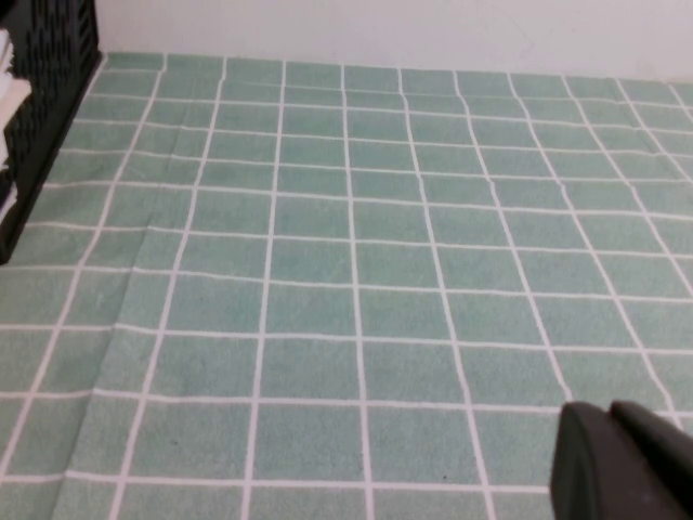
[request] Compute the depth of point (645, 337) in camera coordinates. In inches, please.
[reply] About 12.0 inches
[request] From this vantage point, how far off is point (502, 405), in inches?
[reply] About 10.6 inches
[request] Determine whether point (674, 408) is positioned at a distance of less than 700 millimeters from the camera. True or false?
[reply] True
